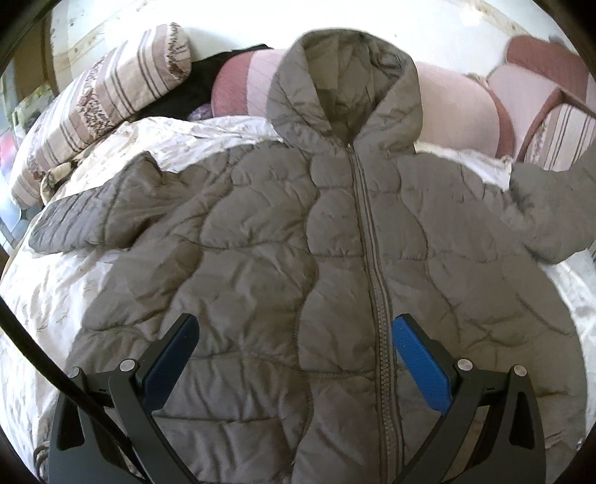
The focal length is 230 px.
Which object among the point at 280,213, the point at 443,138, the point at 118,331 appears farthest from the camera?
the point at 443,138

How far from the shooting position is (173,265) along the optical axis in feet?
0.56

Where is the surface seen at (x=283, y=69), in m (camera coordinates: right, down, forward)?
(-0.021, -0.293, 0.288)

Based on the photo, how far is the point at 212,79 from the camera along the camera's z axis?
1.447 ft

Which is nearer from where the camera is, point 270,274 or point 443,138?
point 270,274

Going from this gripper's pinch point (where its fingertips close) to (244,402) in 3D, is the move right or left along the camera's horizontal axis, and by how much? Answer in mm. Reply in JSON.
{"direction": "left", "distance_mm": 30}

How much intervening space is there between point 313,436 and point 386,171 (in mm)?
300

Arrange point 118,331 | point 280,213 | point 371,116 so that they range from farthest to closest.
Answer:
1. point 371,116
2. point 280,213
3. point 118,331

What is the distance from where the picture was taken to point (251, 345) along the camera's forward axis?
13.2 centimetres

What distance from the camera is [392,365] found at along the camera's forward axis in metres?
0.12

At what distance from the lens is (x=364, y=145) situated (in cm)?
31.5

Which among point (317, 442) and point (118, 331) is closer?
point (317, 442)

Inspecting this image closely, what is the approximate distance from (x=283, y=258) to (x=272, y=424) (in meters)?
0.12

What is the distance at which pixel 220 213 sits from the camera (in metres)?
0.22

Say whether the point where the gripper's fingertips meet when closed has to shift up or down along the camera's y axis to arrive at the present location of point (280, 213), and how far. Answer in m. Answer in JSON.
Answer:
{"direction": "up", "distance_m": 0.069}

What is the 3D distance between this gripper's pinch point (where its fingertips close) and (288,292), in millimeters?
29

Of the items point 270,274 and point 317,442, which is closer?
point 317,442

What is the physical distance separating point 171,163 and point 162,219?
213 mm

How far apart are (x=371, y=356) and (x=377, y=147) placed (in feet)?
0.96

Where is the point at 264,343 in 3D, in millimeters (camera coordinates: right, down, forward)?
(-20, 59, 133)

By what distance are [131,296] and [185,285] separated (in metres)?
0.05

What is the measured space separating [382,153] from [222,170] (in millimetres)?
230

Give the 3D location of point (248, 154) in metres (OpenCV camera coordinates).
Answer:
(-0.069, -0.136, 0.305)

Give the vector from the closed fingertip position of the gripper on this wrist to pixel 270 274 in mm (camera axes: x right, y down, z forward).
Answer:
(-19, -16, 37)

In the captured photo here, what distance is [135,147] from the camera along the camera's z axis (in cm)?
39.7

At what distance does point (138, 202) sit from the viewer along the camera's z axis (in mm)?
206

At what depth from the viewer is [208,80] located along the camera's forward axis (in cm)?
44.0
